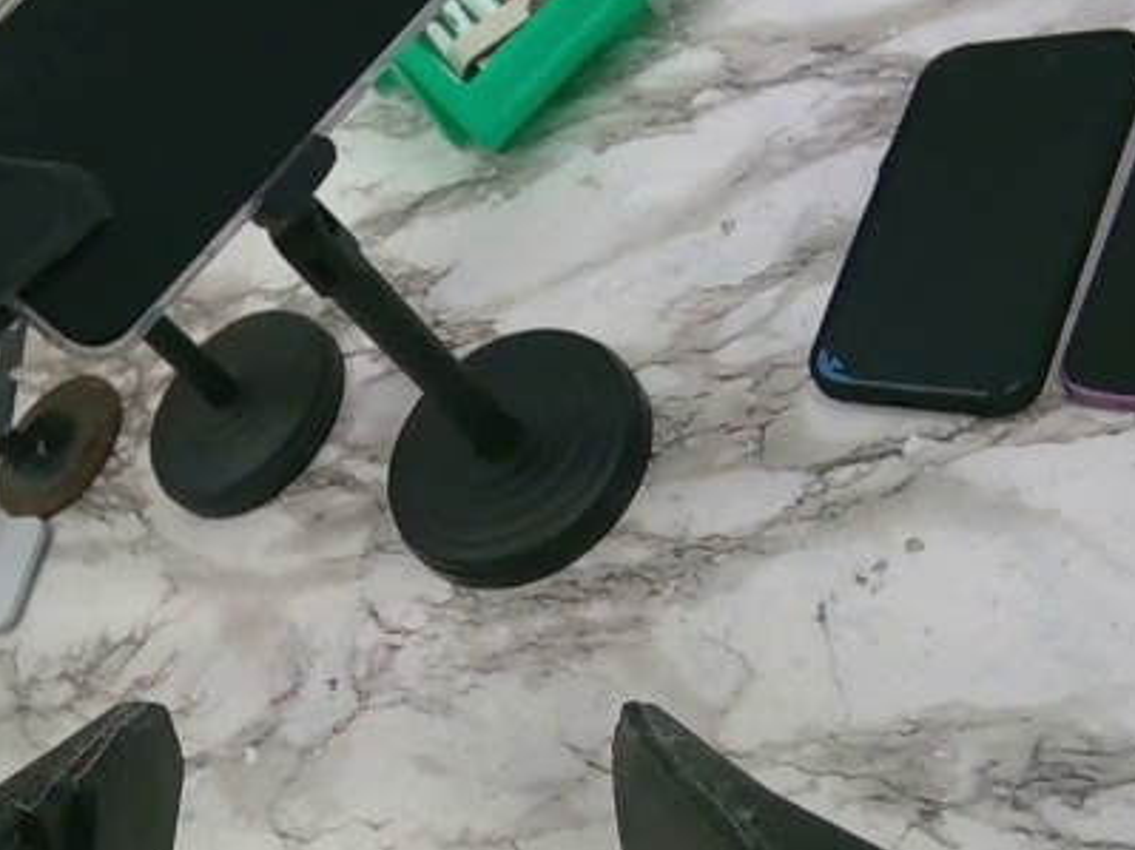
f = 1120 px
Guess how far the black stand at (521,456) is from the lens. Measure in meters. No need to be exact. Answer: It's 0.43 m away.
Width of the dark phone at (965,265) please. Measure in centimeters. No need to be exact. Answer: It's about 8 cm across.
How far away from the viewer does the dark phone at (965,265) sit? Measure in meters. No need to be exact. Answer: I'd say 0.37 m.
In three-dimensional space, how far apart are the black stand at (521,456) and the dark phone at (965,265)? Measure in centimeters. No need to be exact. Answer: It comes to 17 cm.
